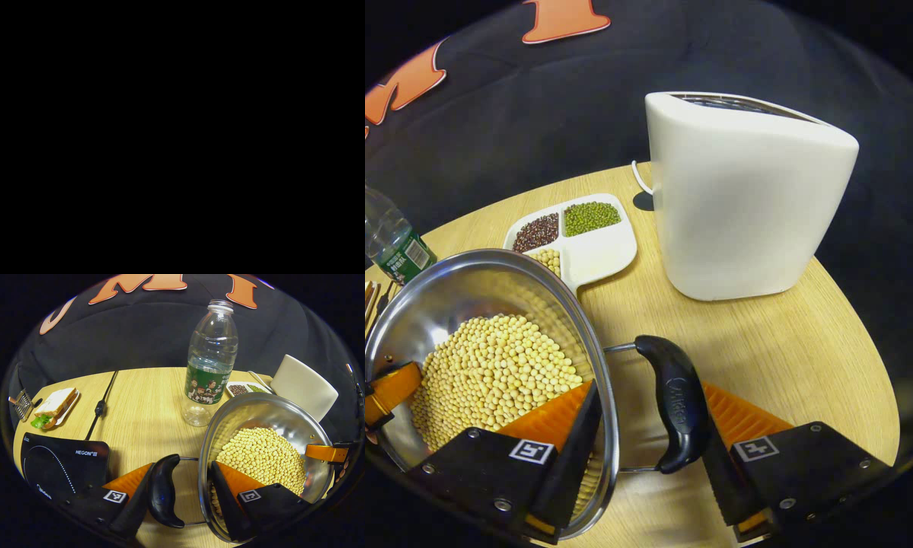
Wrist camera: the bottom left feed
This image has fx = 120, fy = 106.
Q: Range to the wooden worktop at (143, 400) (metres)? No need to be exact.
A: I'd estimate 0.27 metres.
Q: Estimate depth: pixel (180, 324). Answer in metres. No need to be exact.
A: 0.29 metres or so.
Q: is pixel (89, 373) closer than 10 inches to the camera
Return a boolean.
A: false
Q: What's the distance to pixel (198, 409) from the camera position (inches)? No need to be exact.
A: 8 inches from the camera.
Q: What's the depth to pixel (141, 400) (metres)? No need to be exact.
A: 0.27 metres, roughly.
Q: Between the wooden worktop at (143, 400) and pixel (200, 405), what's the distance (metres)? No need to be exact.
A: About 0.14 metres apart.
